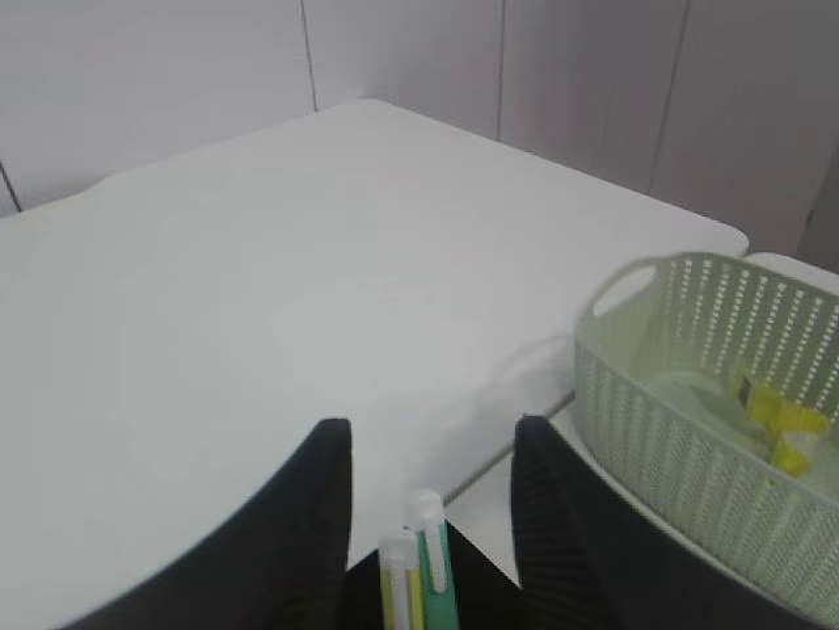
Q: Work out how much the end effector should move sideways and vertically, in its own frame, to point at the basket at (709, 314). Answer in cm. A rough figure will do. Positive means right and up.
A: +19, -10
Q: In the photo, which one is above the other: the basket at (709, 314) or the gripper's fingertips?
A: the basket at (709, 314)
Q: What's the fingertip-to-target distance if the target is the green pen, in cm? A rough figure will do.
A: 14
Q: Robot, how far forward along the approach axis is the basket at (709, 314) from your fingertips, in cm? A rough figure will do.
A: 31
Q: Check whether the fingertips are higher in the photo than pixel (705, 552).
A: yes
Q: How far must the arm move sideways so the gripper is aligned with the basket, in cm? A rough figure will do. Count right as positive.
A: +19
